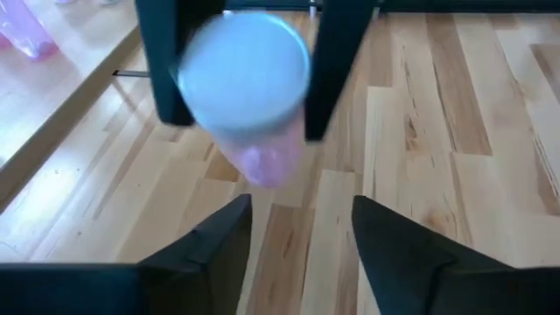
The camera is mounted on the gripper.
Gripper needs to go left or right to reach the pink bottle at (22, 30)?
left
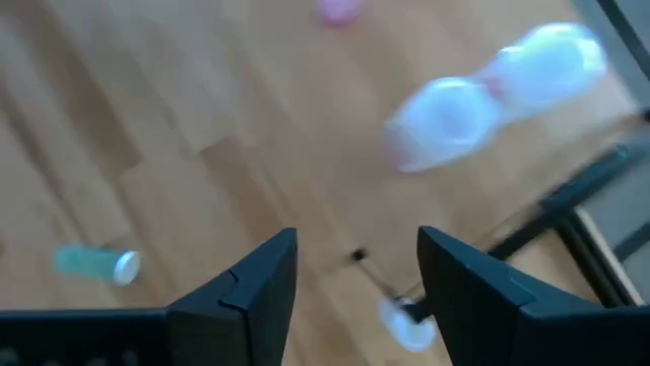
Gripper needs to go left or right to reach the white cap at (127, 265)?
left
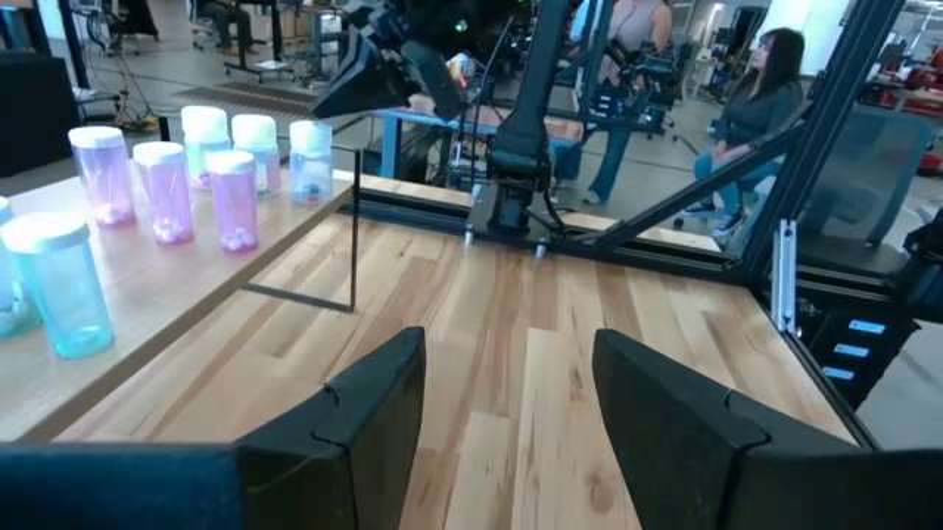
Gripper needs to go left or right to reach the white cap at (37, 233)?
left
